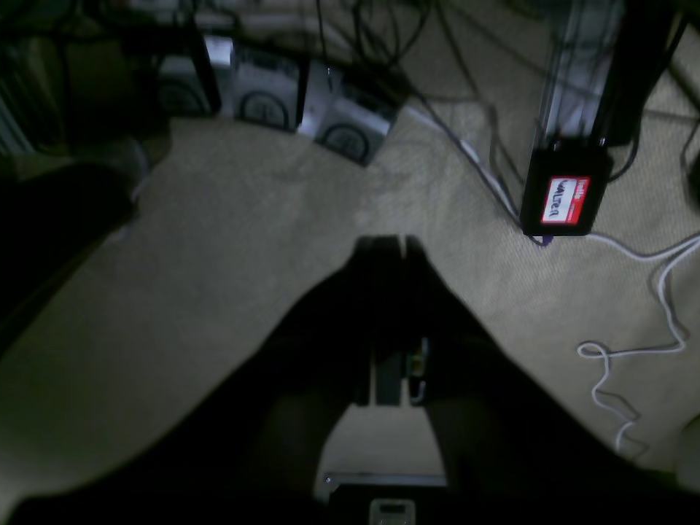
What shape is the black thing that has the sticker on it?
Roughly square, like a small box
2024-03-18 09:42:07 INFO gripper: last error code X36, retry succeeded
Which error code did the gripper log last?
X36
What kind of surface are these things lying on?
A plain greyish surface
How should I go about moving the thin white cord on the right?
Gently, untangling it without tugging
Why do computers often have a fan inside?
The fan moves air past hot parts such as the processor to keep them from overheating.
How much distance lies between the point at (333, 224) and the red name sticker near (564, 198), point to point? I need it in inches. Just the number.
15.5
